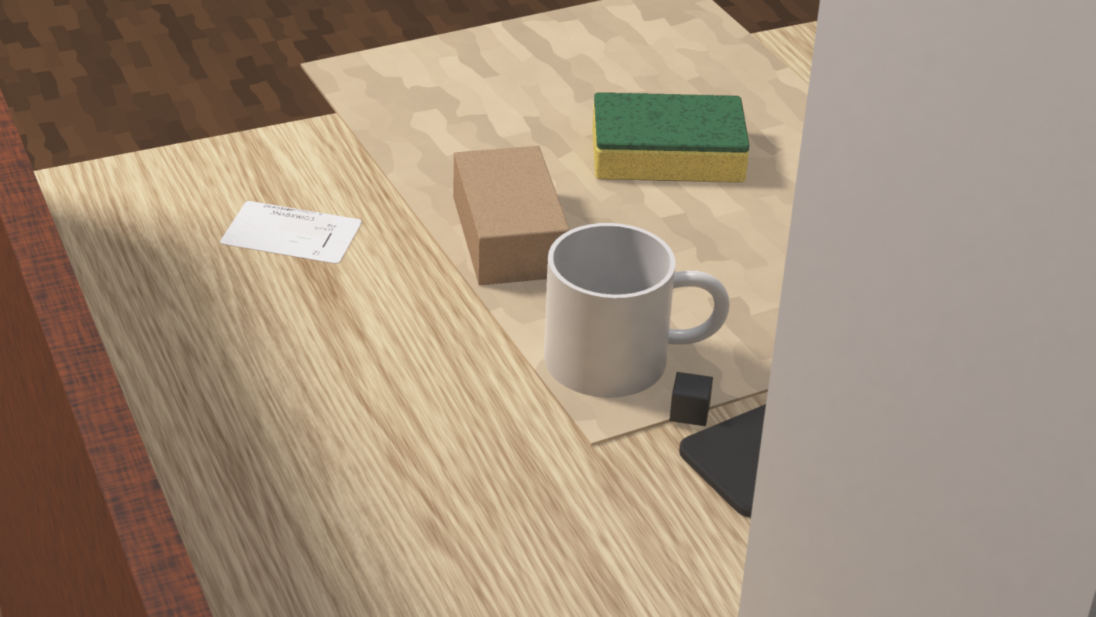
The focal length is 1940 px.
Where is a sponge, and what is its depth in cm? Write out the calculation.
Pixel: (669, 137)
Endpoints: (593, 135), (748, 139)
Span in pixels = √((748 - 593)² + (139 - 135)²) = 155 px
Real span ≈ 11.2 cm
Distance = focal length · real span / span in pixels = 1940 · 11.2 / 155 = 140.2 cm
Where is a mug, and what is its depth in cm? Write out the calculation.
Pixel: (617, 326)
Endpoints: (545, 307), (727, 315)
Span in pixels = √((727 - 545)² + (315 - 307)²) = 182 px
Real span ≈ 11.5 cm
Distance = focal length · real span / span in pixels = 1940 · 11.5 / 182 = 122.6 cm
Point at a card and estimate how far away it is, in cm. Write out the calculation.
Pixel: (291, 232)
Endpoints: (233, 222), (350, 242)
Span in pixels = √((350 - 233)² + (242 - 222)²) = 119 px
Real span ≈ 8.5 cm
Distance = focal length · real span / span in pixels = 1940 · 8.5 / 119 = 138.6 cm
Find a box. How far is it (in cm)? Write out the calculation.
Pixel: (507, 212)
Endpoints: (462, 226), (558, 199)
Span in pixels = √((558 - 462)² + (226 - 199)²) = 100 px
Real span ≈ 6.8 cm
Distance = focal length · real span / span in pixels = 1940 · 6.8 / 100 = 131.9 cm
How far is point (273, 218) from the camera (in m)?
1.36
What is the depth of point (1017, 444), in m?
0.70
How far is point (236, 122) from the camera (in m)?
2.65
